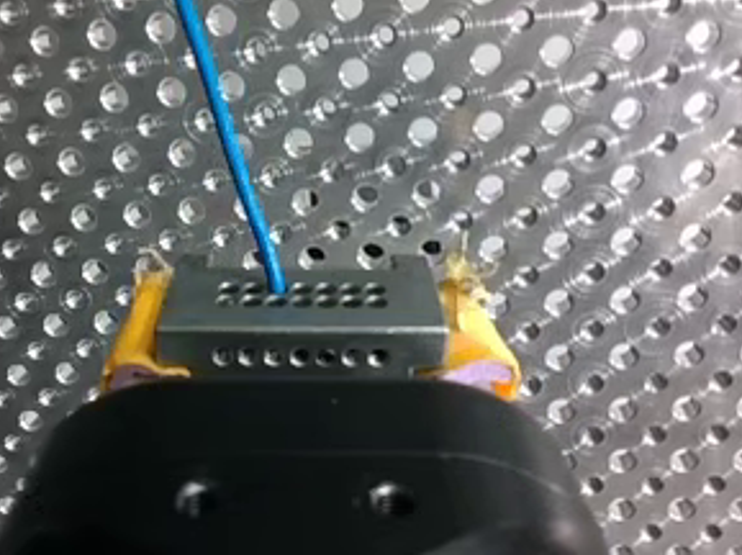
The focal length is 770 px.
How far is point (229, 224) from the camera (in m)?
0.26
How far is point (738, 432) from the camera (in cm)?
25.5
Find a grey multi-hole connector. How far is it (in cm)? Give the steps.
Location: (355, 322)
Endpoints: (160, 317), (442, 317)
Span in pixels = 442 - 160 = 282 px
Physical span ≈ 4.5 cm
Distance from the camera = focal length * physical span / span in pixels = 770 * 4.5 / 282 = 12.3 cm
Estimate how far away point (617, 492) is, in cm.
27.0
